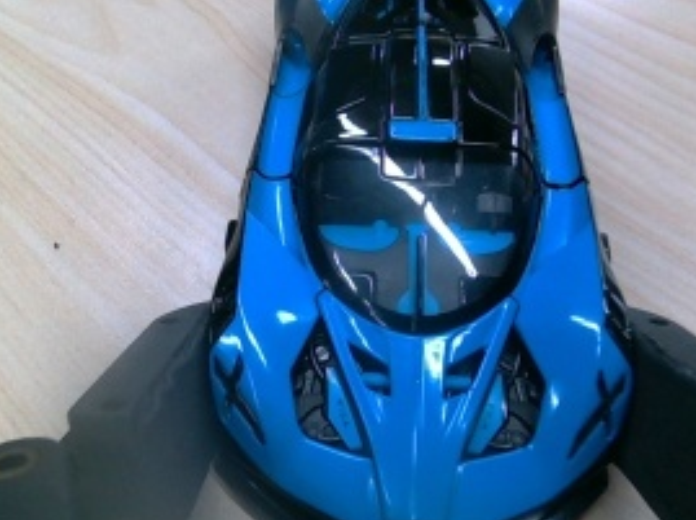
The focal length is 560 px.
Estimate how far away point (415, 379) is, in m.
0.076
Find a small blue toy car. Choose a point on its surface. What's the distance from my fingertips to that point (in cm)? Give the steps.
Where the fingertips would meet: pixel (403, 339), depth ≈ 11.2 cm
Small blue toy car: pixel (417, 332), depth ≈ 7.8 cm
Forward = object depth − fingertip depth = 7.8 − 11.2 = -3.4 cm
Right of the fingertips ≈ -0.1 cm
Down from the fingertips ≈ -0.3 cm
Total distance = √(forward² + right² + down²) = √((-3.4)² + (-0.1)² + (-0.3)²) = 3.4 cm
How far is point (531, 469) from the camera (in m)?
0.073
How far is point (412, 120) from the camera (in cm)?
8.5
